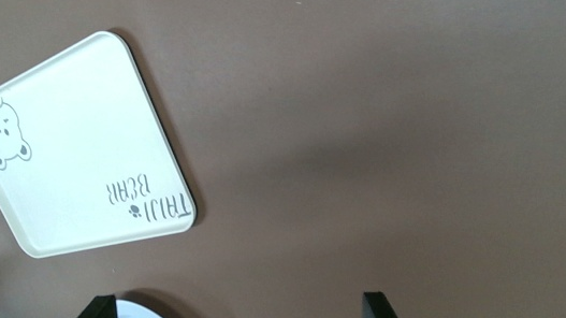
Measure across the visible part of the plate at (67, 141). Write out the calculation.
Real size: about 26.7 cm
Edges: (33, 68), (120, 242)
Size in pixels = sqrt((120 - 33)^2 + (242 - 68)^2) = 195 px
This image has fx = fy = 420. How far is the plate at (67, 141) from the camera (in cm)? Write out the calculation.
Distance from the camera = focal length * real size / size in pixels = 420 * 26.7 / 195 = 57.5 cm
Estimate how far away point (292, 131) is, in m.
0.442
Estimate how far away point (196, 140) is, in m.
0.494
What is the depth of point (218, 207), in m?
0.514
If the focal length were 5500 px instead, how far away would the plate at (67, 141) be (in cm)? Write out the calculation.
Distance from the camera = focal length * real size / size in pixels = 5500 * 26.7 / 195 = 753.1 cm
